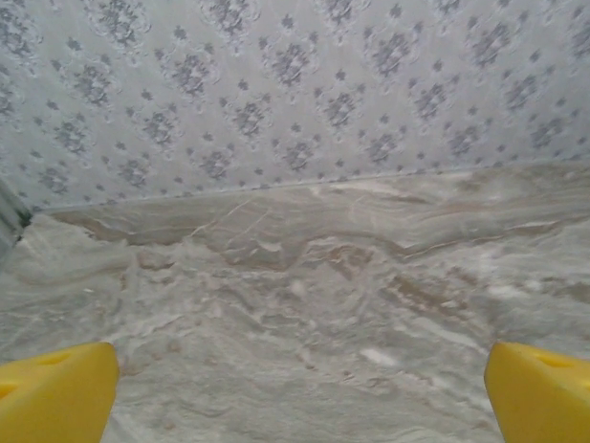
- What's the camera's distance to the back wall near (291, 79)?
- 17.6 inches.
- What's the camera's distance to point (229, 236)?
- 18.7 inches.
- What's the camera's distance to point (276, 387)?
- 13.4 inches.
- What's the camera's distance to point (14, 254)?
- 19.0 inches.
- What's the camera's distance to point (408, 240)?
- 17.6 inches.
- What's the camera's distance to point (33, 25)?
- 15.3 inches.
